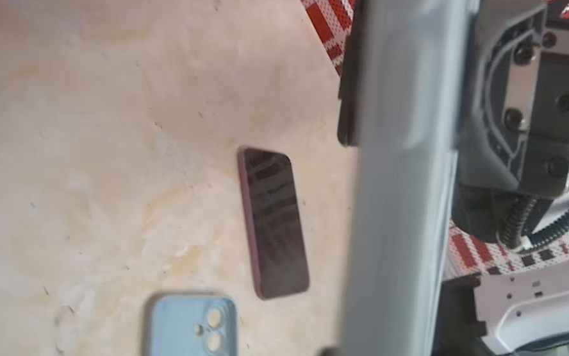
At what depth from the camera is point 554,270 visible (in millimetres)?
392

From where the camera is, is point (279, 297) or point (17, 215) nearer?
point (17, 215)

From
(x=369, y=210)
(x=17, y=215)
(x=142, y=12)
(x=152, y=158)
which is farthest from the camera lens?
(x=142, y=12)

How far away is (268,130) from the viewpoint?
1.758 feet

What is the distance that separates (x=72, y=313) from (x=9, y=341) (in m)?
0.033

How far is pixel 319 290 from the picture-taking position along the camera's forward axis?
0.508 metres

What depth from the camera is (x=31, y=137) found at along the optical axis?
355 mm

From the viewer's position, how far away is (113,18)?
43.2 cm

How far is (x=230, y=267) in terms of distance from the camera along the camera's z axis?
43.4cm

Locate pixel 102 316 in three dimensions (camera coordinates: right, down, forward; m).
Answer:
(-0.116, 0.085, 0.349)

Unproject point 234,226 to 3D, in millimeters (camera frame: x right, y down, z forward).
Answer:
(-42, 41, 453)

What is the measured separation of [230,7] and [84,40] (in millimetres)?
203

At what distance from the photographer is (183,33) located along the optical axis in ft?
1.605

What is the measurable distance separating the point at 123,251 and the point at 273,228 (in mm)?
151

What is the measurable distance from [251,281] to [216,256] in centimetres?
4.4

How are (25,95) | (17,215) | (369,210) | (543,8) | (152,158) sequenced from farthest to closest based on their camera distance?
(152,158) > (25,95) > (17,215) > (543,8) > (369,210)

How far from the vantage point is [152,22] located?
0.464 metres

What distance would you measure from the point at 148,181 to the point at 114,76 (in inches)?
3.56

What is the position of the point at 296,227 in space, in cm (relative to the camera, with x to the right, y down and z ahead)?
(1.8, 5.0, 50.5)

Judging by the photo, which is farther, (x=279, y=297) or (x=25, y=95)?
(x=279, y=297)

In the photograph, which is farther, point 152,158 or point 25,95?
point 152,158

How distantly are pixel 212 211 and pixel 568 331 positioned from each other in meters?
0.357

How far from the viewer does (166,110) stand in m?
0.441
